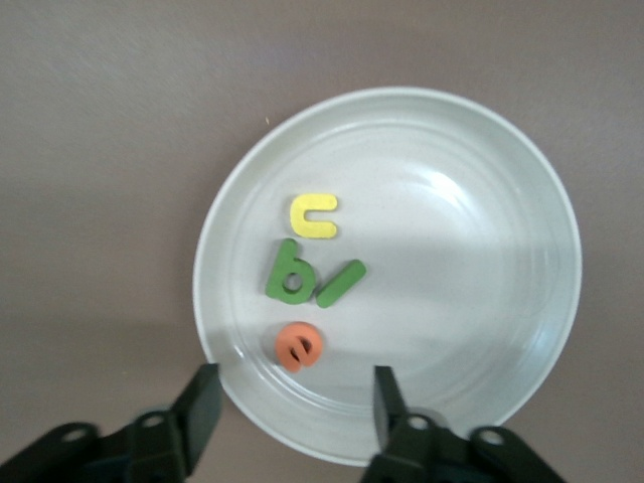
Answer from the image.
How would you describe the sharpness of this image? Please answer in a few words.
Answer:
Slightly soft and blurry.
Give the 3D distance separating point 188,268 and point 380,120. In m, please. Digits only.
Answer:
0.128
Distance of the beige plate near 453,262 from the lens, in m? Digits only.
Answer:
0.220
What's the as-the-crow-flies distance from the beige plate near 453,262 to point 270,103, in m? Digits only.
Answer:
0.132
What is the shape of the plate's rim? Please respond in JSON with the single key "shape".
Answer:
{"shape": "round"}
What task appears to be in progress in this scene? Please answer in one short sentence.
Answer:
A gripper appears to be handling small letter-shaped pieces on a plate.
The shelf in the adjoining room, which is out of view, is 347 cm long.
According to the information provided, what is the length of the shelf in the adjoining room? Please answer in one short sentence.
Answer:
The shelf in the adjoining room is 347 cm long.
